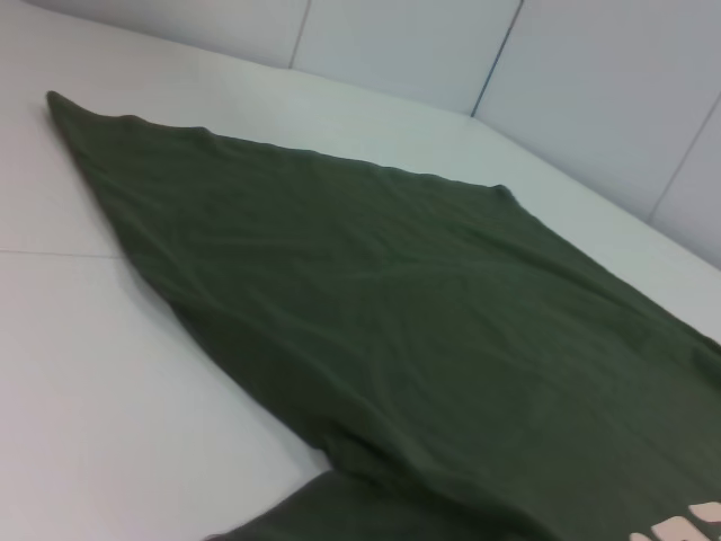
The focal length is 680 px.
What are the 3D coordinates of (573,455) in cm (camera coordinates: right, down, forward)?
(11.9, 9.7, 37.3)

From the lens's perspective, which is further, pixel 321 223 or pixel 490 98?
pixel 490 98

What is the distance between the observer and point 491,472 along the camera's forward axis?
0.33 metres

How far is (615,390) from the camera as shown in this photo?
0.46m

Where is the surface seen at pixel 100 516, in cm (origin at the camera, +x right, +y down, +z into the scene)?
(-8.7, 8.3, 23.9)

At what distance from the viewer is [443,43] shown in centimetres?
115.1

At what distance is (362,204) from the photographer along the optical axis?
0.61 m

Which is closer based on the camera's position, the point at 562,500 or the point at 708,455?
the point at 562,500

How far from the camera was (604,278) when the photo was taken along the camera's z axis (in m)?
0.67

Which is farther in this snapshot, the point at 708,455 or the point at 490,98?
the point at 490,98

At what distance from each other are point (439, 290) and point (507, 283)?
8.6 centimetres

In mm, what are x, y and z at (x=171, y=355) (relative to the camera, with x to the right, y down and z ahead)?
(-88, 39, 332)

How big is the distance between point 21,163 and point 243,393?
0.817 feet

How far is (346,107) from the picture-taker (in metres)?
0.95

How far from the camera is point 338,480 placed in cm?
29.3

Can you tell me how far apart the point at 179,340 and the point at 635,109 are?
0.91 metres

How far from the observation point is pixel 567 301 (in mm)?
575

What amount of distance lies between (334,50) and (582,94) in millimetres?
403

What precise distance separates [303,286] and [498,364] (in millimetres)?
133

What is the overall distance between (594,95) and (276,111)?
56.2 centimetres

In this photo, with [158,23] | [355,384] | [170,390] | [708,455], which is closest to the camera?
[170,390]

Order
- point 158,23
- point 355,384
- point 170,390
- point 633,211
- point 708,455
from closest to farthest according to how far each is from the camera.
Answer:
point 170,390 < point 355,384 < point 708,455 < point 158,23 < point 633,211

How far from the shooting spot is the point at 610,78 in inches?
42.19
